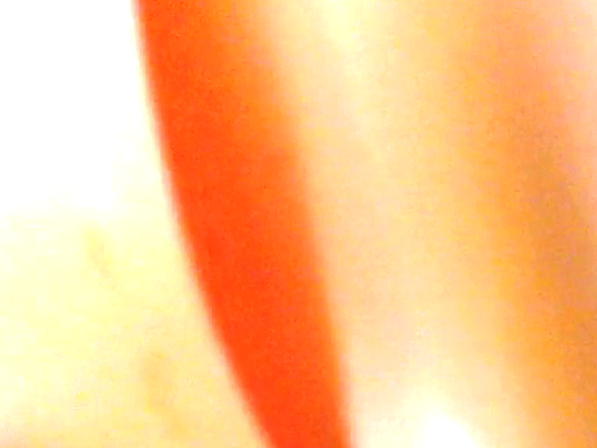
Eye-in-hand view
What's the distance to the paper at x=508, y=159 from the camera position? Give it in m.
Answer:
It's 0.081 metres away.
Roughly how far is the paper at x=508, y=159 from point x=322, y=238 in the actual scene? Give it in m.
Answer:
That's roughly 0.028 metres.
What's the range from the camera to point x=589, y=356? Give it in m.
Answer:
0.073 metres, roughly.
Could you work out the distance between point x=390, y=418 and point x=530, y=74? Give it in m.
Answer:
Around 0.049 metres, point to point.
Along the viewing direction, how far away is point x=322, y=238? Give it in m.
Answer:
Around 0.091 metres.
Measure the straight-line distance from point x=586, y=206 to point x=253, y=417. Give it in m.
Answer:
About 0.053 metres, straight-line.
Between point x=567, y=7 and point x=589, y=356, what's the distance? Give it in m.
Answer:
About 0.045 metres, straight-line.
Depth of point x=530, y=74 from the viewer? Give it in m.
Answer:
Point x=530, y=74 sits about 0.080 metres away.
